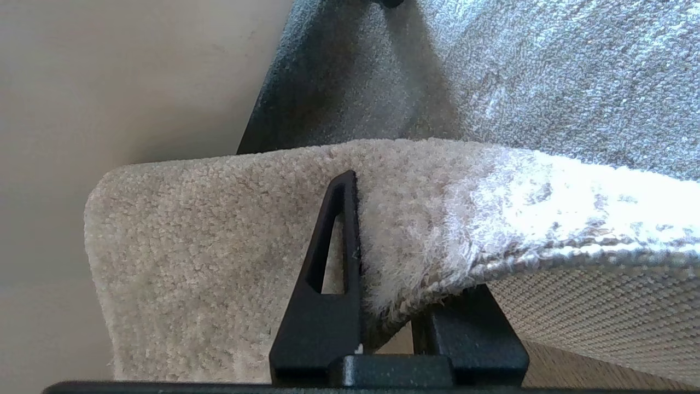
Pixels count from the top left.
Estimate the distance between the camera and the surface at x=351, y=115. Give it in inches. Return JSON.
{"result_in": 13.5}
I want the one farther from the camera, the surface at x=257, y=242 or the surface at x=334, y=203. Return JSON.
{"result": "surface at x=257, y=242"}
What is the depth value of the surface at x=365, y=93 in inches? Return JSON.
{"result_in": 12.8}
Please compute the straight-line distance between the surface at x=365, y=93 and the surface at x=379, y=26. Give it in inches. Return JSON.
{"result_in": 2.3}
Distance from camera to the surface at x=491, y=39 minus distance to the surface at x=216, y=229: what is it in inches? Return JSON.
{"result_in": 3.6}
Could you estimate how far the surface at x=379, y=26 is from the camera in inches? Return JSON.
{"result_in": 12.3}
